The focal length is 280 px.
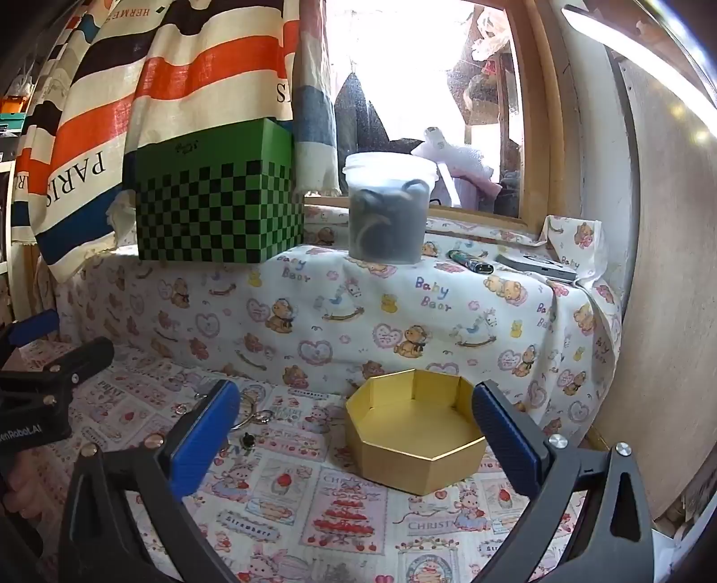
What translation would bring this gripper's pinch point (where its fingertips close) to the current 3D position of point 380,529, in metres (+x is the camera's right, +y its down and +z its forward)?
(0.014, 0.110, 0.003)

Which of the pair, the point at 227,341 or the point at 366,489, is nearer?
the point at 366,489

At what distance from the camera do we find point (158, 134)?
0.853 ft

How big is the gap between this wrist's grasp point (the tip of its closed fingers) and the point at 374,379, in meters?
0.129

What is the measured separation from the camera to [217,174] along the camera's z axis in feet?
0.660

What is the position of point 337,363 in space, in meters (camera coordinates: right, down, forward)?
(-0.019, 0.061, 0.271)

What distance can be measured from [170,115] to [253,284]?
1.026ft

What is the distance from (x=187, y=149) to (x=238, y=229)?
0.103 metres

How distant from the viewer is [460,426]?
225 millimetres

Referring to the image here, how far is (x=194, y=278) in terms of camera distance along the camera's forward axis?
0.855 feet

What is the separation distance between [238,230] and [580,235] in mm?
383

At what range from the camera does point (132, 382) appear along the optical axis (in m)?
0.230

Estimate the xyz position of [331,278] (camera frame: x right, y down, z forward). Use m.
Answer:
(-0.023, -0.022, 0.245)

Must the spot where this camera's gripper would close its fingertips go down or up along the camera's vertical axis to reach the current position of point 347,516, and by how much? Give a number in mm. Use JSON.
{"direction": "down", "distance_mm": 107}

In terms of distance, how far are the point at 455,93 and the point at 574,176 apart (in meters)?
0.852

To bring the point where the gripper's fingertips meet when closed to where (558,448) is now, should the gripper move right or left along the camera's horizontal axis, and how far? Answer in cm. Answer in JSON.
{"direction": "right", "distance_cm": 5.8}

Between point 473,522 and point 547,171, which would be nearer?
point 473,522

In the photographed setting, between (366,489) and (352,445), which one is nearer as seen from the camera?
(366,489)

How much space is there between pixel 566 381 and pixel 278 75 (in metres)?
0.546

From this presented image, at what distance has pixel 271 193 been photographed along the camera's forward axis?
0.227m

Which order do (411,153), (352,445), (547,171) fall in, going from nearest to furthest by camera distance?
(352,445)
(547,171)
(411,153)

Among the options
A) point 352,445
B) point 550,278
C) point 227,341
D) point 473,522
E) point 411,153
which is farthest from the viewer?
point 411,153

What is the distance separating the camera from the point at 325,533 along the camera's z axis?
12.8 centimetres

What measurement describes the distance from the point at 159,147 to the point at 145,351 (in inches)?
10.79

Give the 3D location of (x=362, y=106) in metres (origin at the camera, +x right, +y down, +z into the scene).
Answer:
(0.014, -0.517, 0.590)

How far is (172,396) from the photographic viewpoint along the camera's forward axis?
23.3 cm

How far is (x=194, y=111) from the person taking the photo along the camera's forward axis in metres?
0.271
